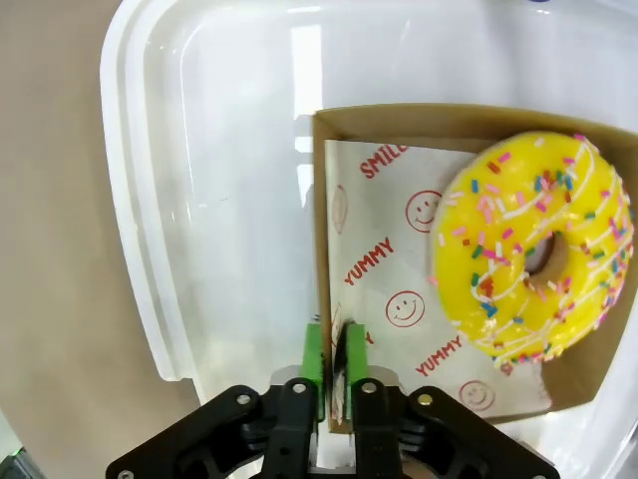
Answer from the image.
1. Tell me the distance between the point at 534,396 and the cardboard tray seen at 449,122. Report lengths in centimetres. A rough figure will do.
14
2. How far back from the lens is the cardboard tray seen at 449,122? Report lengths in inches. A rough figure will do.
4
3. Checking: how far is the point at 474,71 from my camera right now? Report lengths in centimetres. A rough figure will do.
12
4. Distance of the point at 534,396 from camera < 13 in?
yes
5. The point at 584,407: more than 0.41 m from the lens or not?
no
